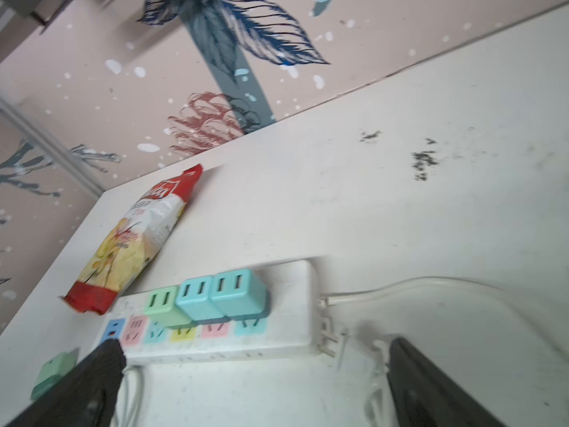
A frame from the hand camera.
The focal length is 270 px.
Q: If the smooth mint-green blocky plug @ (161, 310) tows the power strip behind it, which way is the pair heading in the image, left or right?
A: left
Q: Would sliding the power strip leftward in the image start closing the horizontal gap to the smooth mint-green blocky plug?
A: yes
